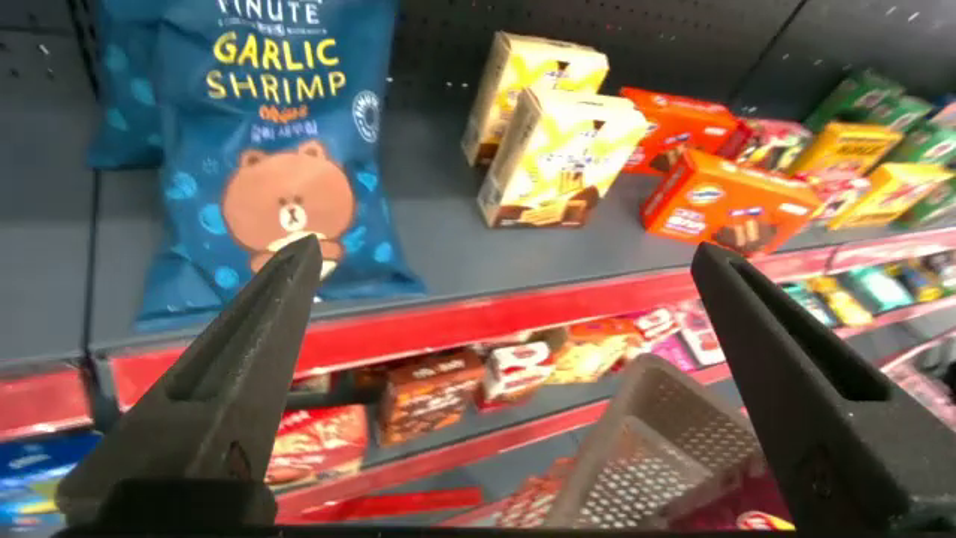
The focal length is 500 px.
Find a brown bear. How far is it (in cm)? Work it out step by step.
Pixel: (287, 199)
Edges: (223, 200), (352, 211)
Size in the image = sqrt((352 - 223)**2 + (211 - 200)**2) = 129 px
True size ~ 7.6 cm
Depth = focal length * true size / size in the image = 500 * 7.6 / 129 = 29.5 cm
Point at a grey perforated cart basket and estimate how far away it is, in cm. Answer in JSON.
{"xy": [668, 453], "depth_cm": 50.4}
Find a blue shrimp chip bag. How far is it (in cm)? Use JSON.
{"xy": [274, 65], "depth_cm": 30.3}
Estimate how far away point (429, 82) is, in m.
0.54
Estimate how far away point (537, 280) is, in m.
0.45
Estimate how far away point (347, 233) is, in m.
0.33
